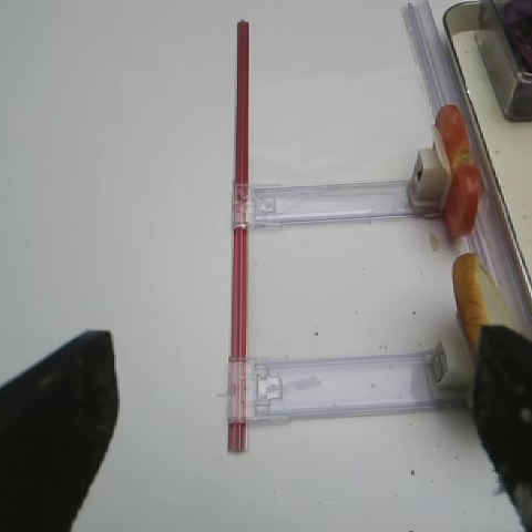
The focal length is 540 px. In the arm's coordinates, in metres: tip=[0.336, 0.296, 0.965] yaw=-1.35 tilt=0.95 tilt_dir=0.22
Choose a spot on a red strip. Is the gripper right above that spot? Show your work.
Red strip: pixel (238, 349)
Going straight down, the gripper lands at: (293, 504)
Gap right in the image: about -0.033 m
Gap up in the image: about 0.089 m
Image right, in the arm's axes = (cos(yaw), sin(yaw)) = (cos(-1.35), sin(-1.35)) = (0.219, -0.976)
Image up, in the arm's axes = (-sin(yaw), cos(yaw)) = (0.976, 0.219)
Move = gap right * image right + gap up * image up = -0.033 * (0.219, -0.976) + 0.089 * (0.976, 0.219) = (0.080, 0.052) m
Goal = tip + move = (0.336, 0.296) + (0.080, 0.052) = (0.416, 0.348) m
Distance to move = sqrt(0.080^2 + 0.052^2) = 0.095 m
Lined up (within 0.02 m)? 0.095 >= 0.02, so no
